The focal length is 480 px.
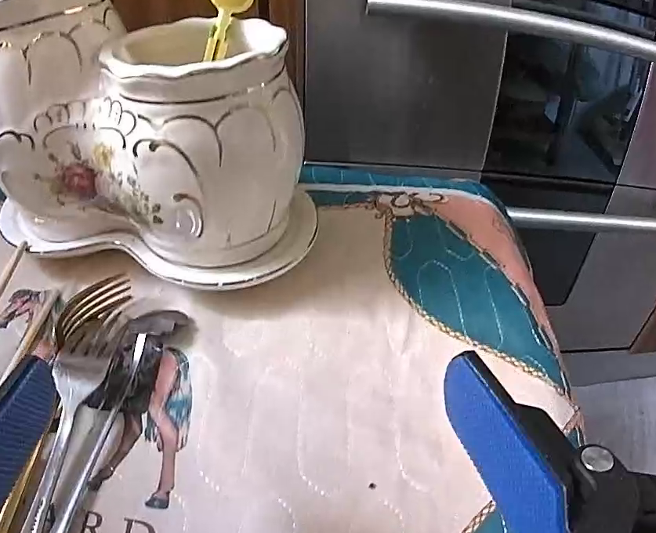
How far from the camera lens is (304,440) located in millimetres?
179

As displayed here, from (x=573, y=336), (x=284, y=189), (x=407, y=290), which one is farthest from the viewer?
(x=573, y=336)

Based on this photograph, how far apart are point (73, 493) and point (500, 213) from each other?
29.7 centimetres

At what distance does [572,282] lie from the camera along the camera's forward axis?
24.69 inches

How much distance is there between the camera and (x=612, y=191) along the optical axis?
52.9 centimetres

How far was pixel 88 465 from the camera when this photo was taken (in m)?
0.159

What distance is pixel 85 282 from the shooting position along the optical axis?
0.232m

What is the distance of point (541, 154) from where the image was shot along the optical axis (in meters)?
0.500

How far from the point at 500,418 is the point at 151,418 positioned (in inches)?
5.56

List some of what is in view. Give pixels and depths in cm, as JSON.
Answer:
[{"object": "steel oven", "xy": [524, 89], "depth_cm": 45.0}, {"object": "silver fork", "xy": [74, 364], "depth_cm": 19.1}, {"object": "yellow plastic pick", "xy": [227, 2], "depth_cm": 20.0}, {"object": "silver spoon", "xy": [157, 324], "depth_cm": 20.9}, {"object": "gold-handled fork", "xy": [93, 298], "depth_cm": 21.1}]

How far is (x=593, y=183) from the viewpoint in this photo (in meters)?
0.524

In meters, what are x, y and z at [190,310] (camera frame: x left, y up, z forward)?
(0.066, -0.022, 0.226)

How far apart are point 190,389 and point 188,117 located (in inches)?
4.37

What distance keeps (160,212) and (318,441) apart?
113mm

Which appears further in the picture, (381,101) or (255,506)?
(381,101)

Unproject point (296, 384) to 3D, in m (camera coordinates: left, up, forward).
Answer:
(0.012, -0.050, 0.199)

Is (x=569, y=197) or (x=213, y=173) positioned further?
(x=569, y=197)

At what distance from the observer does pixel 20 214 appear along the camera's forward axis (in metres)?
0.218
